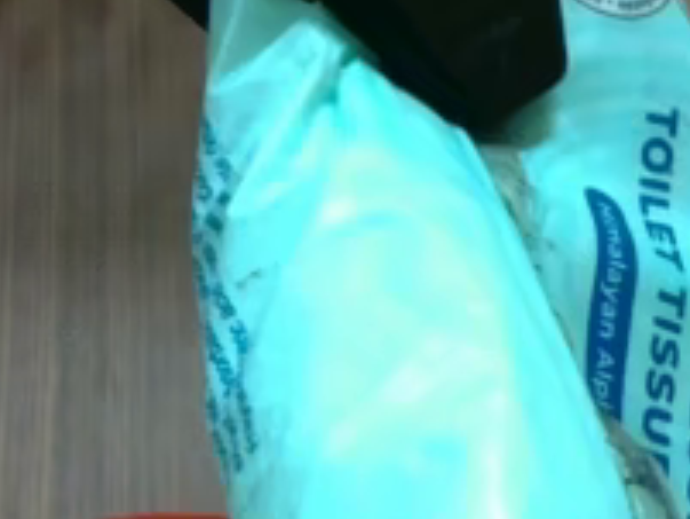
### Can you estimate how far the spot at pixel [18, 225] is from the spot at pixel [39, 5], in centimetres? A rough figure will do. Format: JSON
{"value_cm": 9}

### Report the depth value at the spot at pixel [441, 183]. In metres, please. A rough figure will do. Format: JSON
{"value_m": 0.09}

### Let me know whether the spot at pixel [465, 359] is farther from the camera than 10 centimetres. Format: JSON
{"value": false}

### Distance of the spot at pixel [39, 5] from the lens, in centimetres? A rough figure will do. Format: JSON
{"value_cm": 42}

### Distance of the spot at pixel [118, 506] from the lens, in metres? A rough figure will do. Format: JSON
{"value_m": 0.33}

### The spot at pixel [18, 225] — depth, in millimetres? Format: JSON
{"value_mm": 377}

